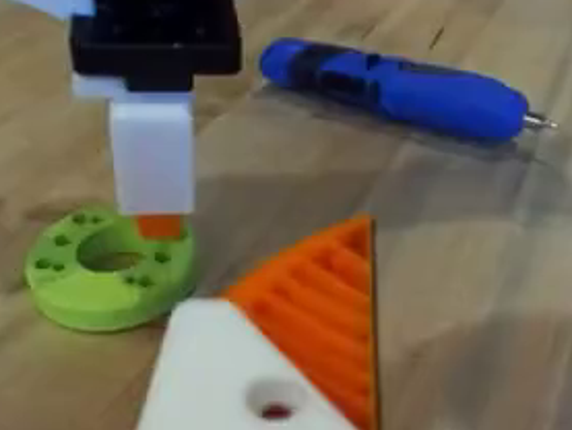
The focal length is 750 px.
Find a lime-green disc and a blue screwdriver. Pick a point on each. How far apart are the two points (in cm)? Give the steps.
Lime-green disc: pixel (110, 280), depth ~ 38.3 cm
Blue screwdriver: pixel (457, 104), depth ~ 51.8 cm
Difference in the image plane ~ 22.1 cm
Depth difference = 51.8 - 38.3 = 13.5 cm
Total distance = sqrt(difference in the image plane**2 + depth difference**2) = sqrt(22.1**2 + 13.5**2) = 25.9 cm
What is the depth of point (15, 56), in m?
0.62
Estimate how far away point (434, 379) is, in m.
0.37
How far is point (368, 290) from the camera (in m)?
0.17
